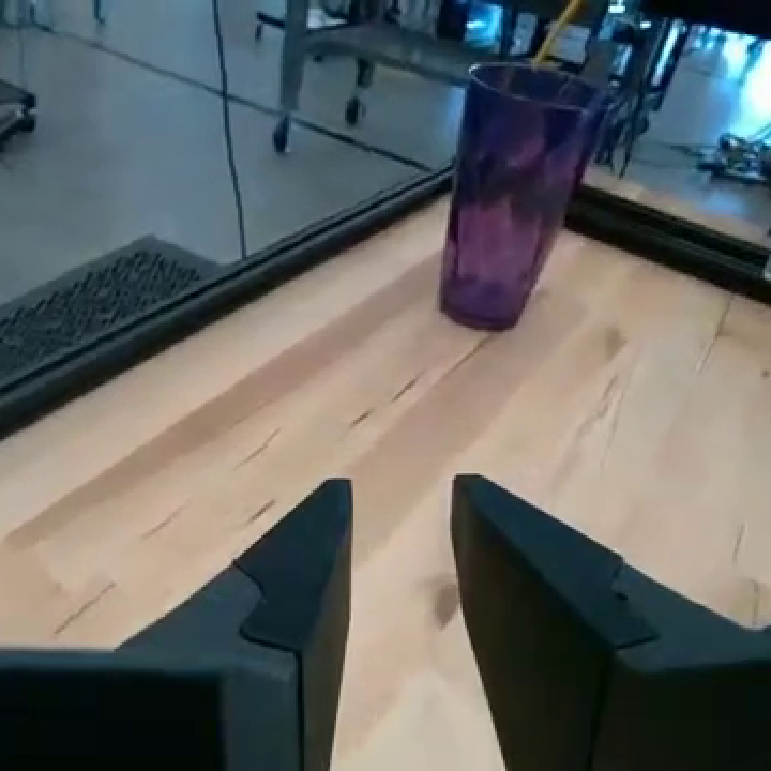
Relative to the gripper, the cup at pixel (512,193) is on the right.
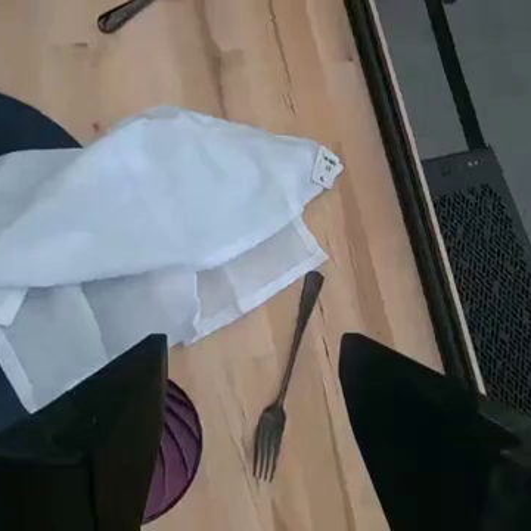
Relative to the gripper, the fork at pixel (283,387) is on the right.
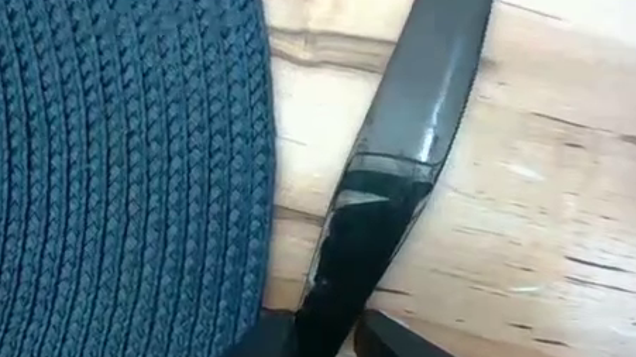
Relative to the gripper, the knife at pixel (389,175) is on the right.
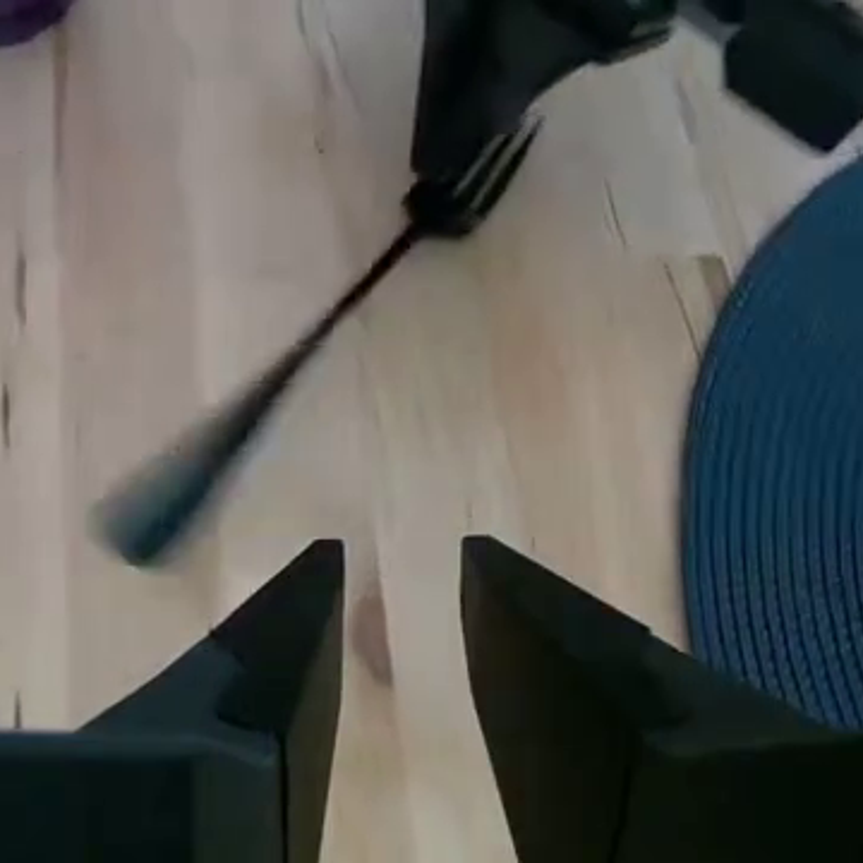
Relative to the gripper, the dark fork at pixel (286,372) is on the left.
